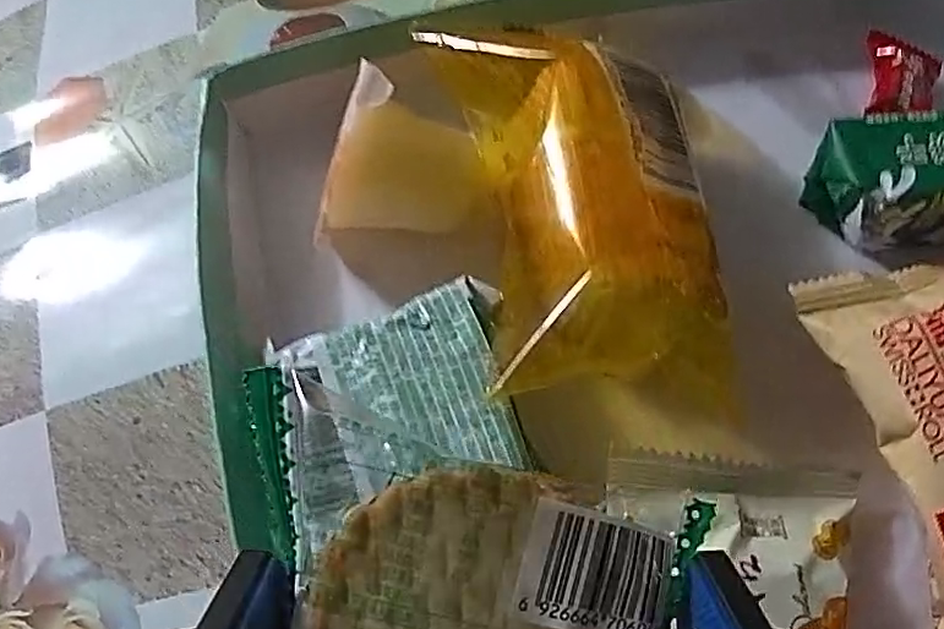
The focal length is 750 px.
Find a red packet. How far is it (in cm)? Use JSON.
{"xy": [906, 70], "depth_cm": 19.6}
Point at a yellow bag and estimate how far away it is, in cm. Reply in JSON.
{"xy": [579, 136], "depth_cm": 16.1}
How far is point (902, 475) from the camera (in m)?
0.146
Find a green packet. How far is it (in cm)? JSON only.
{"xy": [926, 174], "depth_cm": 15.7}
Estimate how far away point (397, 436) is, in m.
0.156
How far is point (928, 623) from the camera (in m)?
0.163
